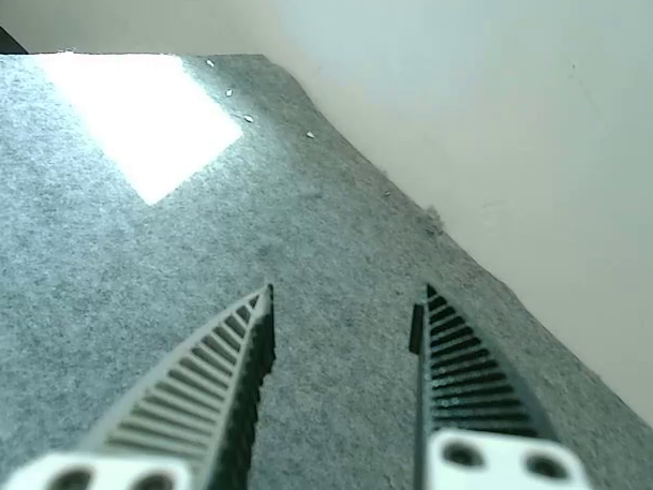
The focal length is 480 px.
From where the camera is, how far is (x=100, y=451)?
0.259 ft

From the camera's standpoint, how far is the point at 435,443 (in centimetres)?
7.8

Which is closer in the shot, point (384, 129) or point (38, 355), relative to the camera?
point (38, 355)

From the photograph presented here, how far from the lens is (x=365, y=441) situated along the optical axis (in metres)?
0.30

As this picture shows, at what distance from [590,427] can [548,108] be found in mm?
277

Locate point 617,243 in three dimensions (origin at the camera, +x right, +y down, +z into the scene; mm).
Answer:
(252, -1, 420)

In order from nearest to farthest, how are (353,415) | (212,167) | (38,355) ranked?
(38,355)
(353,415)
(212,167)

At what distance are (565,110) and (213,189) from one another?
0.31m

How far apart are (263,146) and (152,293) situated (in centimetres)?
23.4

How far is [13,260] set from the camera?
28.0 cm

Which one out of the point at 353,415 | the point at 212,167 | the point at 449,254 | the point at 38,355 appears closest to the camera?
the point at 38,355

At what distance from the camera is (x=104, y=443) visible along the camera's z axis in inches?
3.19

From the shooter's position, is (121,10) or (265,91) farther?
(121,10)

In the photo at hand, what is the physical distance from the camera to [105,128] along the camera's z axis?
0.40m

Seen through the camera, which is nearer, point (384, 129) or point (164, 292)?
point (164, 292)

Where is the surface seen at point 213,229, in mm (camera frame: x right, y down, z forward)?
(-87, -12, 373)

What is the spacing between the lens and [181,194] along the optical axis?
0.39m

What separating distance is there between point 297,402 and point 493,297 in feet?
0.88

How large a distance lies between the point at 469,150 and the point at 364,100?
0.14 m

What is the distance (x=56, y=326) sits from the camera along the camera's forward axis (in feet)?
0.86

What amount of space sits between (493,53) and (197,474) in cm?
46.1

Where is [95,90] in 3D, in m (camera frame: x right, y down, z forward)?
(-0.205, -0.137, 0.433)

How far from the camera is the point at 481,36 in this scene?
1.473 ft
